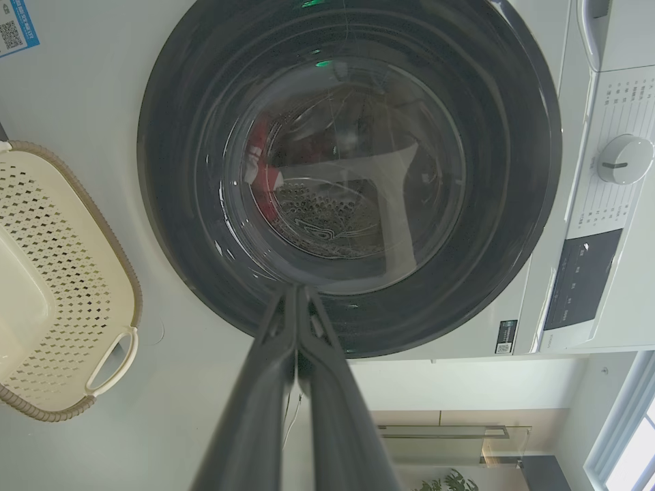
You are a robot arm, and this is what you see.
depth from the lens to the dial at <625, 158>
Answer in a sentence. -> The range from the camera to the dial at <625, 158> is 345 mm.
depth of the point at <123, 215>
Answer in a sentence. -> The range from the camera to the point at <123, 215> is 406 mm.
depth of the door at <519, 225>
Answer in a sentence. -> The range from the camera to the door at <519, 225> is 350 mm.
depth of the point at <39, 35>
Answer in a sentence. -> The range from the camera to the point at <39, 35> is 313 mm.
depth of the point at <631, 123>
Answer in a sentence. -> The range from the camera to the point at <631, 123> is 343 mm.
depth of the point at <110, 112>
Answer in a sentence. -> The range from the camera to the point at <110, 112> is 352 mm.
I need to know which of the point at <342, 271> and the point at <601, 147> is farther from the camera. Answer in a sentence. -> Given the point at <342, 271> and the point at <601, 147>, the farther one from the lens is the point at <342, 271>.
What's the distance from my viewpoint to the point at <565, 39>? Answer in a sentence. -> Along the camera's viewing axis, the point at <565, 39> is 302 mm out.
